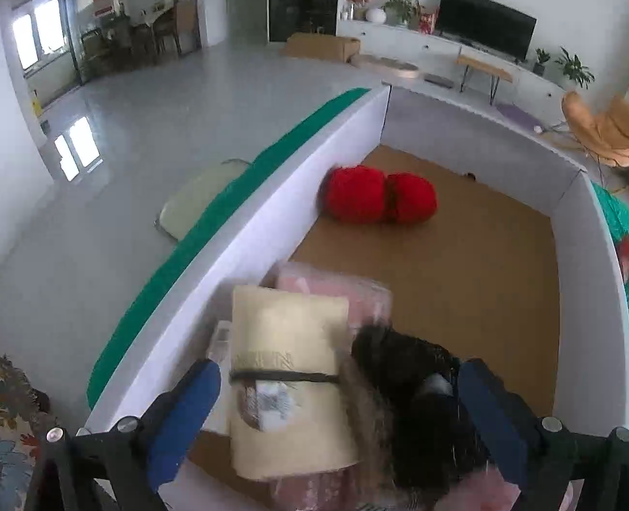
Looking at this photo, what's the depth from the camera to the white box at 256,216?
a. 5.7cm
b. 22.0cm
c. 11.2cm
b
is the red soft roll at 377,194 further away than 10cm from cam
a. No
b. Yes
b
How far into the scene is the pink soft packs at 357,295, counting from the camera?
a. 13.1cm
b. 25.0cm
b
